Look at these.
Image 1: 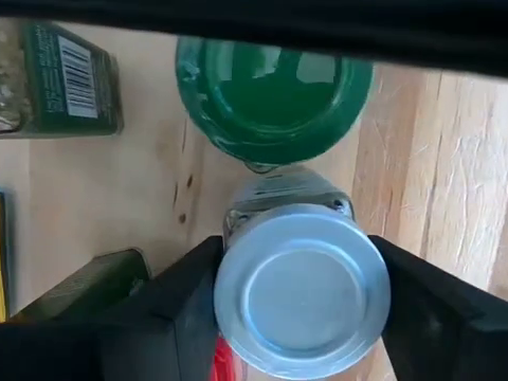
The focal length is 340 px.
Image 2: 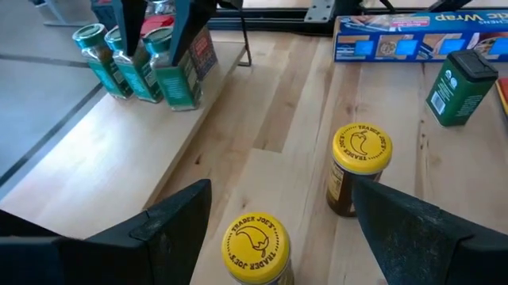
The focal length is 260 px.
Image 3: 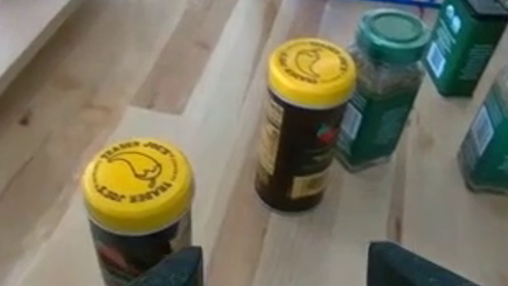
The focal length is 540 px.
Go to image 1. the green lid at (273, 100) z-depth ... 2.9 inches.
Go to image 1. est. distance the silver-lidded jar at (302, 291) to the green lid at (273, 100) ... 1.7 inches.
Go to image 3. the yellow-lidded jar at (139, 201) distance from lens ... 8.7 inches.
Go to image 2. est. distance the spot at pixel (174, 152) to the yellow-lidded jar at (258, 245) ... 7.9 inches.
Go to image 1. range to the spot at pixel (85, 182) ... 7.5 inches.
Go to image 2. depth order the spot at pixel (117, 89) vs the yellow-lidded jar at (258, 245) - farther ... The spot at pixel (117, 89).
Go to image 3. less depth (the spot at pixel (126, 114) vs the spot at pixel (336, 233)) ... The spot at pixel (336, 233).
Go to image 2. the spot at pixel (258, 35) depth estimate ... 23.1 inches.
